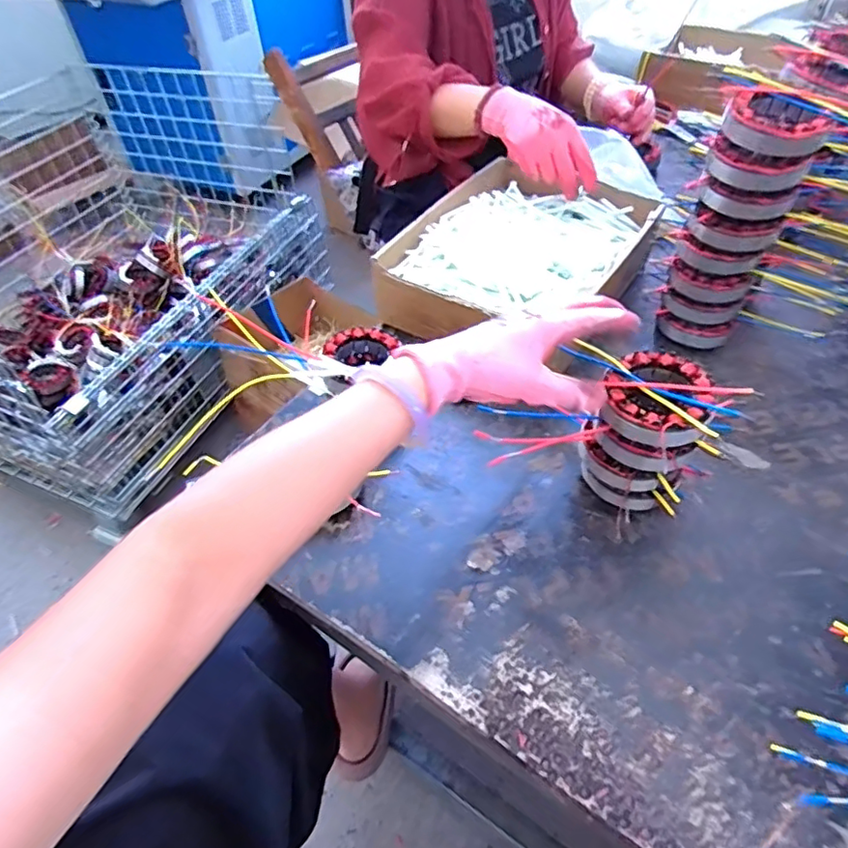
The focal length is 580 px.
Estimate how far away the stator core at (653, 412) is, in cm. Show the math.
Edge pixels: (600, 415), (711, 415)
True size ≈ 8.9 cm
Size in pixels = 711 − 600 = 111 px
Depth = focal length × true size / size in pixels = 580 × 8.9 / 111 = 46.5 cm
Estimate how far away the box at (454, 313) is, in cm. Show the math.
Edge pixels: (371, 270), (663, 205)
True size ≈ 37.0 cm
Size in pixels = √((663 − 371)² + (270 − 205)²) = 299 px
Depth = focal length × true size / size in pixels = 580 × 37.0 / 299 = 71.8 cm
